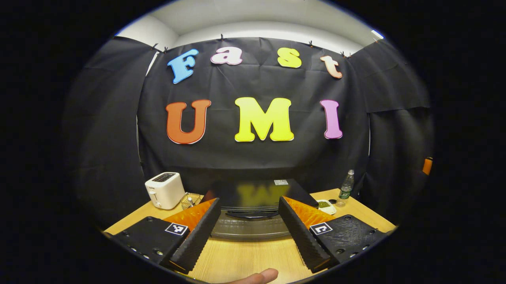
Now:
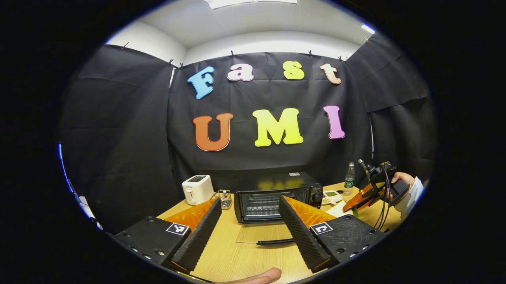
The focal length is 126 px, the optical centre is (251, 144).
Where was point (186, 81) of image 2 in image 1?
[166, 65]
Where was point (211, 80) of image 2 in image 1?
[192, 63]
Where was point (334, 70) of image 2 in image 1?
[335, 63]
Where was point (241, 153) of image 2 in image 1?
[218, 148]
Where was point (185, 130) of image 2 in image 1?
[157, 119]
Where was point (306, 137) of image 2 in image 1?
[297, 133]
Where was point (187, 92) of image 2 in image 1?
[164, 77]
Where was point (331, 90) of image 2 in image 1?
[331, 84]
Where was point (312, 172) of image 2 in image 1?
[301, 177]
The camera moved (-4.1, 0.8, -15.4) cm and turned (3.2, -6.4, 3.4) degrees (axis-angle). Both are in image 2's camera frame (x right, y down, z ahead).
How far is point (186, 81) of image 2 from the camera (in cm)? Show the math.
Match in image 1: (166, 65)
Lens distortion: too large to triangulate
Depth ≈ 88.7 cm
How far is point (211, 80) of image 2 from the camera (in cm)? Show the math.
Match in image 1: (192, 63)
Lens distortion: too large to triangulate
Depth ≈ 86.8 cm
